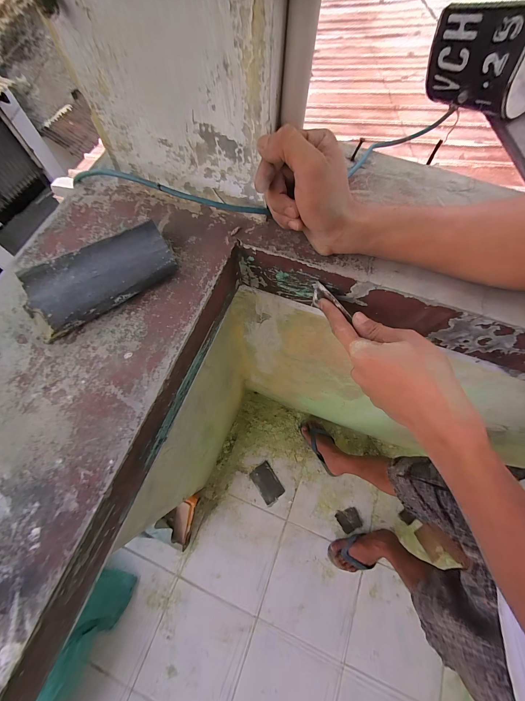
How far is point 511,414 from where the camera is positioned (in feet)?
1.66

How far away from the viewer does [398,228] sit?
0.24 meters

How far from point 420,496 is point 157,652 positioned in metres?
0.96

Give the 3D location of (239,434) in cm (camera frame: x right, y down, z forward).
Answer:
(-10.0, 36.1, 108.6)

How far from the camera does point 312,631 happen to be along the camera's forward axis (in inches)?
32.89

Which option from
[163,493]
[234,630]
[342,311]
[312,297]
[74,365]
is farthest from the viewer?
[234,630]

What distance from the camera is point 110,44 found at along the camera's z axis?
200 millimetres

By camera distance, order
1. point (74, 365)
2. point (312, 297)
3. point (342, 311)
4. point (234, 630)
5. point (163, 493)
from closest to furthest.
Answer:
point (74, 365), point (342, 311), point (312, 297), point (163, 493), point (234, 630)

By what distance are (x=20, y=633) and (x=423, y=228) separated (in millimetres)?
437

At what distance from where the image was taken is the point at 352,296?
0.991 feet

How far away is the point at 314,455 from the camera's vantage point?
1.05 meters

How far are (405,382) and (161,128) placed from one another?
0.33 metres

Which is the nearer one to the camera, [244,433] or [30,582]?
[30,582]

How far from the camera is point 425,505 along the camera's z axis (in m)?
0.57

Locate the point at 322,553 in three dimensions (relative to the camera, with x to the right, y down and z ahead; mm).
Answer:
(221, 744, 926)

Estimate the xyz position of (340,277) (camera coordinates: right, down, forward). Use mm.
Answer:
(86, -80, 280)

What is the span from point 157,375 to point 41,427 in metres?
0.10

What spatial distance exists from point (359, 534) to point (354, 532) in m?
0.02

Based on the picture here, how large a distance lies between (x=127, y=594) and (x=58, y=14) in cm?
126.9

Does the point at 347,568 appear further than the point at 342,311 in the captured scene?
Yes

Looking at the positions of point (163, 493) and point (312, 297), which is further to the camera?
point (163, 493)

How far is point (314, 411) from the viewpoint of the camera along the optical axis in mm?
1042

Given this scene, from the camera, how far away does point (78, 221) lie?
0.29m
